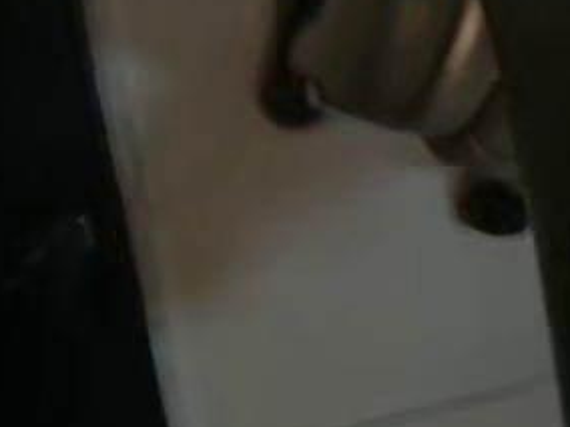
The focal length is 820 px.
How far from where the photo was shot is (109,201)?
59.9cm

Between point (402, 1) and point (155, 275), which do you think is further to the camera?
point (155, 275)

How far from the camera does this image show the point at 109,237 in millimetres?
624

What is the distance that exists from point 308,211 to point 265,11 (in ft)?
0.513

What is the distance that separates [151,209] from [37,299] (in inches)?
20.67

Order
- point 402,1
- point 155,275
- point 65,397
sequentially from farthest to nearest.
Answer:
point 155,275 > point 402,1 > point 65,397

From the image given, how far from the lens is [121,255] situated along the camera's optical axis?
0.635 m

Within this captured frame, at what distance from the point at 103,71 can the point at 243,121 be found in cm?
10.7

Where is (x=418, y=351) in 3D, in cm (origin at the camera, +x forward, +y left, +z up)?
(68.2, -11.0, -11.4)

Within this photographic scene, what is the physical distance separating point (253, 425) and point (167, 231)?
18.8 cm

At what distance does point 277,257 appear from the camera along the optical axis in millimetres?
642

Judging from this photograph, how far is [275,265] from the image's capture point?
64.5 cm

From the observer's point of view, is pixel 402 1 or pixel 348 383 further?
pixel 348 383

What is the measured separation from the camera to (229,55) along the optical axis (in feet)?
1.911

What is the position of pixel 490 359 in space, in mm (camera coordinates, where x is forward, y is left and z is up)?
(694, -173, -123)

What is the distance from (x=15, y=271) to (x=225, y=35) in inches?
19.81

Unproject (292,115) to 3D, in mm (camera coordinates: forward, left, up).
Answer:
(608, -5, 74)

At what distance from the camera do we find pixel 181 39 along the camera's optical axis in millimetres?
573

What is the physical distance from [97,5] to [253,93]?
127 mm

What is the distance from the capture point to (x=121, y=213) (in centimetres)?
61.2

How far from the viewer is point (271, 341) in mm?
668

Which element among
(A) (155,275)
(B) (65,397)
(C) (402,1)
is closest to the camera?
(B) (65,397)
